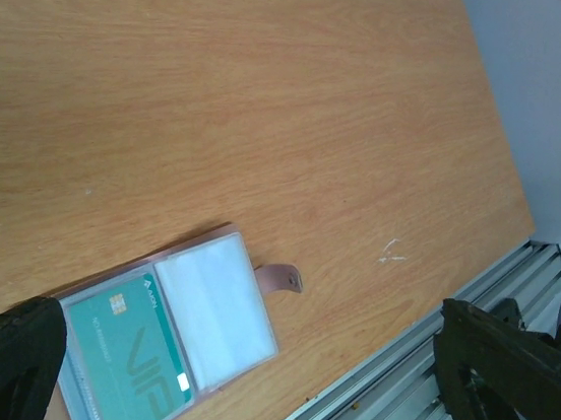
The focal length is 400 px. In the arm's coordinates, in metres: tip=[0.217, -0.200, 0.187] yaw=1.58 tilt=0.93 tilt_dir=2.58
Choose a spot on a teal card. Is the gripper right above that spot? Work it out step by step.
Teal card: pixel (138, 381)
Where the gripper would land: (80, 305)
Error right in the picture ≈ 0.039 m
Error up in the picture ≈ -0.043 m
Picture right, in the arm's axes = (cos(yaw), sin(yaw)) = (cos(1.58), sin(1.58)) = (-0.009, 1.000)
Picture up, in the arm's axes = (-sin(yaw), cos(yaw)) = (-1.000, -0.009)
Move = error right × picture right + error up × picture up = 0.039 × (-0.009, 1.000) + (-0.043) × (-1.000, -0.009) = (0.043, 0.039) m
Target = tip + move = (0.217, -0.200) + (0.043, 0.039) = (0.260, -0.161) m
Distance to move = √(0.043² + 0.039²) = 0.058 m
Lined up (within 0.02 m)? 0.058 ≥ 0.02, so no
